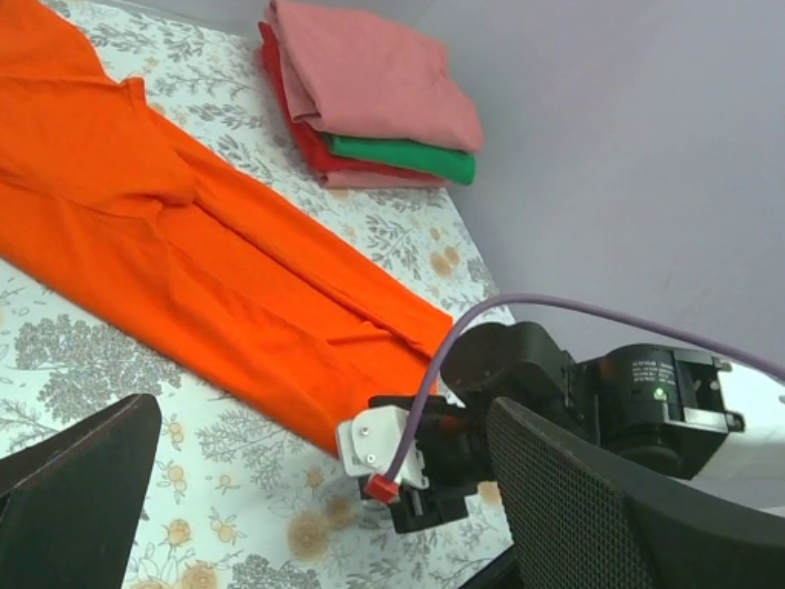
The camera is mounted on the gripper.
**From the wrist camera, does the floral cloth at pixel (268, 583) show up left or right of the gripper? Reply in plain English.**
For the floral cloth, it's left.

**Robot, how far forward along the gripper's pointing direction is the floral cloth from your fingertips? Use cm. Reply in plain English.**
6.9 cm from the fingertips.

